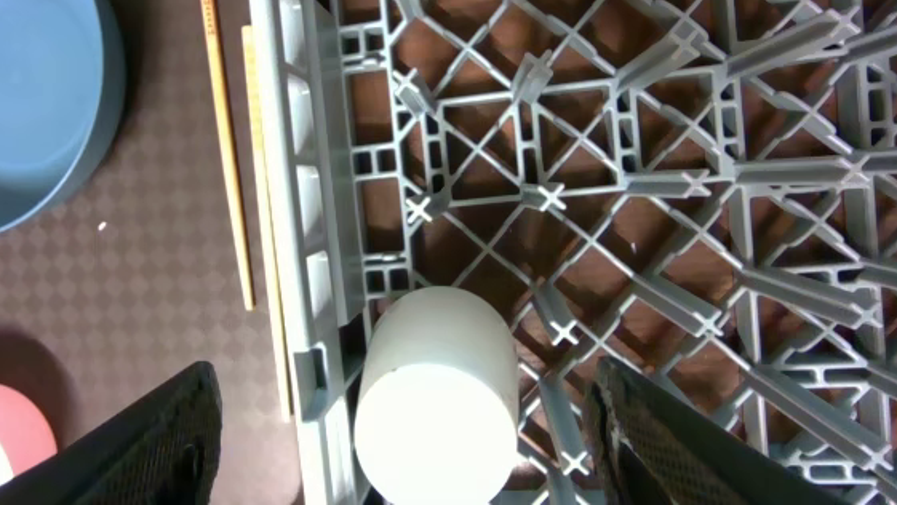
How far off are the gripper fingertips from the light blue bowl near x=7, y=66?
The fingertips are 37.2 centimeters from the light blue bowl near x=7, y=66.
